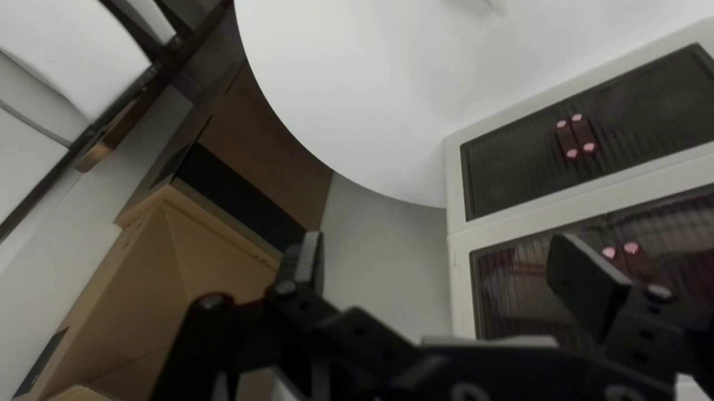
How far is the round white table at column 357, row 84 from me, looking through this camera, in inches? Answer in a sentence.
The round white table at column 357, row 84 lies at roughly 31.9 in from the camera.

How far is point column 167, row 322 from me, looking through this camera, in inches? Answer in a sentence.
Point column 167, row 322 lies at roughly 41.9 in from the camera.

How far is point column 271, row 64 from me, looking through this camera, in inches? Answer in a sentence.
Point column 271, row 64 lies at roughly 31.9 in from the camera.

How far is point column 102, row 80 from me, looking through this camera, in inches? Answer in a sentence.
Point column 102, row 80 lies at roughly 44.2 in from the camera.

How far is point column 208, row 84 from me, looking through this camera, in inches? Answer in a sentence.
Point column 208, row 84 lies at roughly 62.5 in from the camera.

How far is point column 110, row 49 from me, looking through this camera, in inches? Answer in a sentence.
Point column 110, row 49 lies at roughly 40.9 in from the camera.

